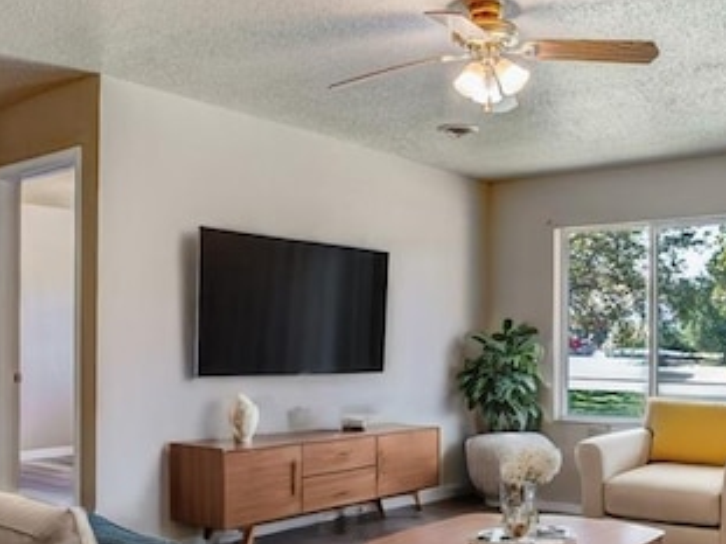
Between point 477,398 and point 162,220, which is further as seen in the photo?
point 477,398

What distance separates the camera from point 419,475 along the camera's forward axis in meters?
5.48

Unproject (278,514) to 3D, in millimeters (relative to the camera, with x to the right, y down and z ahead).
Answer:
(-439, 1298, 4658)

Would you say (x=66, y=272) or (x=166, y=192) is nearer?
(x=166, y=192)

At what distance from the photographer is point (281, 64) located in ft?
13.6

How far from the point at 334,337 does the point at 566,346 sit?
6.44 ft

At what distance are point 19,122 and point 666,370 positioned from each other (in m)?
4.40

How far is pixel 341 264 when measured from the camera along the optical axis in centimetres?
558

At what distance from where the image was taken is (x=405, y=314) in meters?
6.13

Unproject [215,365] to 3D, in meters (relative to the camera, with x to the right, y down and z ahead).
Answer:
(-0.80, 0.52, 4.89)

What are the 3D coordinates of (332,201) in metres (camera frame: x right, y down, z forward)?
(-0.18, -0.45, 5.65)

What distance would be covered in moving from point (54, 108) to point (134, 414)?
1.67 m

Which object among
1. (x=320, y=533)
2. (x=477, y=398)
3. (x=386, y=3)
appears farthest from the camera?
(x=477, y=398)

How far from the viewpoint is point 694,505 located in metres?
4.19

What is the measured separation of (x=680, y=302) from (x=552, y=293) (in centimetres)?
100

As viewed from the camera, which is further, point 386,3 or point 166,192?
point 166,192

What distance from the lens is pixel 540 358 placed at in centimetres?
640

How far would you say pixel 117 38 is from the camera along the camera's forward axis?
392 centimetres

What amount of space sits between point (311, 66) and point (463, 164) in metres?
2.33

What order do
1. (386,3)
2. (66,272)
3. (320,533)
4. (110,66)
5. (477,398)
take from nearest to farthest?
(386,3), (110,66), (320,533), (477,398), (66,272)

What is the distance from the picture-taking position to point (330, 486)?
492 centimetres

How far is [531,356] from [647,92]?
2515 mm

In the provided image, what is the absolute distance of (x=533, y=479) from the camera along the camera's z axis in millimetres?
3163
